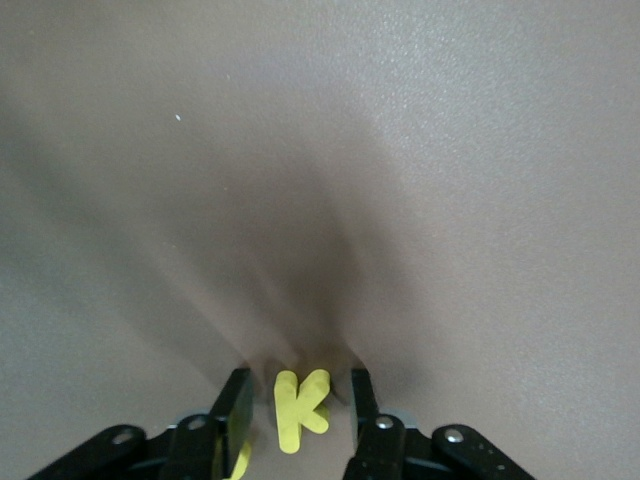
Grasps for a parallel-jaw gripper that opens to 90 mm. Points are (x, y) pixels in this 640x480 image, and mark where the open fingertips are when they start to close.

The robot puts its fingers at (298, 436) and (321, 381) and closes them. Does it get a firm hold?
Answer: No

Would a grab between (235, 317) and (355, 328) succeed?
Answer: No

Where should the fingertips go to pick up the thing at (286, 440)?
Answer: [[251, 407], [357, 408]]

